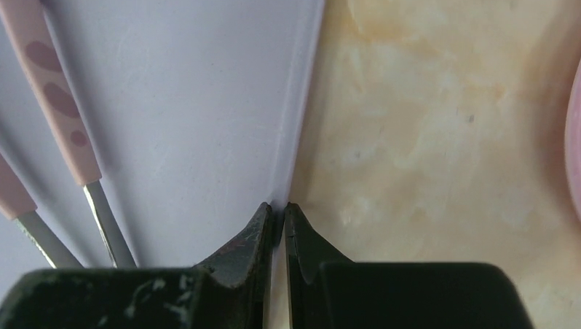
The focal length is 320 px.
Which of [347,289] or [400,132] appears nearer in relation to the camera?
[347,289]

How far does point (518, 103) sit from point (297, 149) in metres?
0.10

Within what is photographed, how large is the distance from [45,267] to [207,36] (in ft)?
0.48

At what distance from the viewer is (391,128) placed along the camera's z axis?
0.483 ft

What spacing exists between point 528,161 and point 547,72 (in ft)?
0.13

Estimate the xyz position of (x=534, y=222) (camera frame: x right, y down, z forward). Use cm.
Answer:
(11.9, 2.8, 15.2)

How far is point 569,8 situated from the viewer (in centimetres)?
13.6

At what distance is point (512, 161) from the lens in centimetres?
14.8

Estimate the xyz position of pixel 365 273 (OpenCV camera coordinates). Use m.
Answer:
(0.008, 0.012, 0.033)

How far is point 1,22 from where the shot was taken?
146mm

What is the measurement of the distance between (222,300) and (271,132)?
0.11 m

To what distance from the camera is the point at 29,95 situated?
15.2 cm

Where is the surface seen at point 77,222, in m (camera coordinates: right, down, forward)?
(-0.110, 0.030, 0.160)

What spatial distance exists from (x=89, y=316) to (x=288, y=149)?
124mm

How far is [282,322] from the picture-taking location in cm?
16.5

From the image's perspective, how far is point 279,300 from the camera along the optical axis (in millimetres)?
163

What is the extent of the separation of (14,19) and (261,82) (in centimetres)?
11.1

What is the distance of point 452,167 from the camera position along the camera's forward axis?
0.15 metres

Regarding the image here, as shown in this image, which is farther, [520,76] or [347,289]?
[520,76]

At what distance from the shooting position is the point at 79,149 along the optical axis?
0.15m
